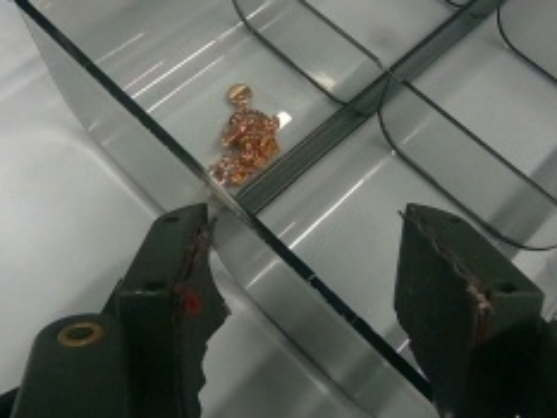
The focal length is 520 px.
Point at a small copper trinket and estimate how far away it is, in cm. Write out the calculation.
Pixel: (249, 142)
Edges: (224, 132), (275, 143)
Apparent size = sqrt((275 - 224)**2 + (143 - 132)**2) = 52 px
Physical size ~ 1.5 cm
Distance = focal length * physical size / apparent size = 520 * 1.5 / 52 = 15.0 cm
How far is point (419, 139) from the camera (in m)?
0.139
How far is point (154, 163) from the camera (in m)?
0.115
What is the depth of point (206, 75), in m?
0.157
